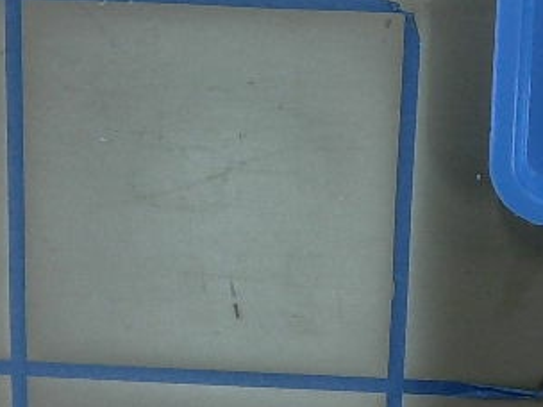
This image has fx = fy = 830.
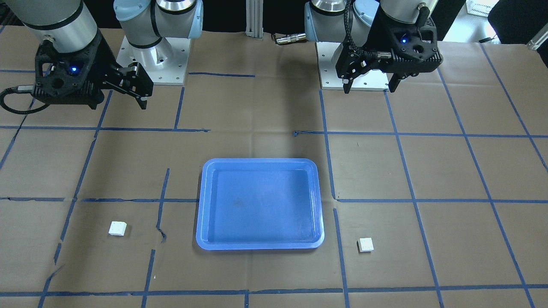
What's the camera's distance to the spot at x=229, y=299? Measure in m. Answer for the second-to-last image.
0.545m, roughly.
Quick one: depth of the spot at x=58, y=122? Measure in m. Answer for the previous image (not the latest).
It's about 0.537m away.
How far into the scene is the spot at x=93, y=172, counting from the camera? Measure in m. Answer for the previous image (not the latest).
The camera is 0.541m from the spot at x=93, y=172.
